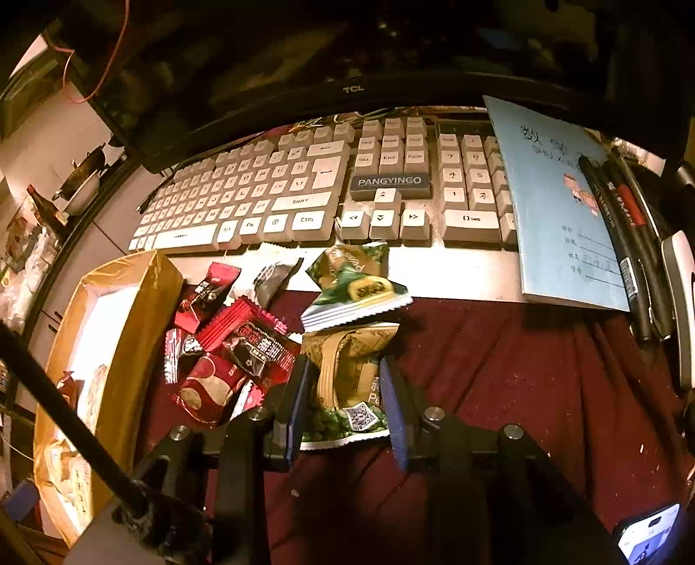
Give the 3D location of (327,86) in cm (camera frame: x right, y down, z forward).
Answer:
(-1.5, -18.3, 18.4)

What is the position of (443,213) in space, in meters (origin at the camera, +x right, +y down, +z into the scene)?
(0.059, -0.048, 0.147)

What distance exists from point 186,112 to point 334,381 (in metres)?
0.318

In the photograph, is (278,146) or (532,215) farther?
(278,146)

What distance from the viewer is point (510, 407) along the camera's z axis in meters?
0.099

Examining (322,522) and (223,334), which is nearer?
(322,522)

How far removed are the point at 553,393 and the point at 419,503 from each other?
0.266ft

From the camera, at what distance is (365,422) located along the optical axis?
105 millimetres

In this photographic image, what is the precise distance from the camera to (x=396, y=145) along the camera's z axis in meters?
0.171

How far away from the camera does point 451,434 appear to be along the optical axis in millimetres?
66

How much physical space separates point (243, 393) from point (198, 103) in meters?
0.289

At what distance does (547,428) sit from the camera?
0.282 feet

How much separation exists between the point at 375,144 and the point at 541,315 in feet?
0.528

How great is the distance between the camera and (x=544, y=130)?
0.131 m

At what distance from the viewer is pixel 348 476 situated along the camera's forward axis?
102 mm

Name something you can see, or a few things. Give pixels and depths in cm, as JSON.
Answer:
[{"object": "blue notebook", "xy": [560, 204], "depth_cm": 11.0}, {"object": "red packet", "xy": [252, 343], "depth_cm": 12.4}, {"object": "green kiwi packet", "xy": [356, 291], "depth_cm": 12.3}, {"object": "white keyboard", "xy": [278, 191], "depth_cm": 18.9}]

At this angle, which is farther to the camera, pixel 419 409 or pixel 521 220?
pixel 521 220

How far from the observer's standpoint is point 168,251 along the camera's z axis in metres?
0.218
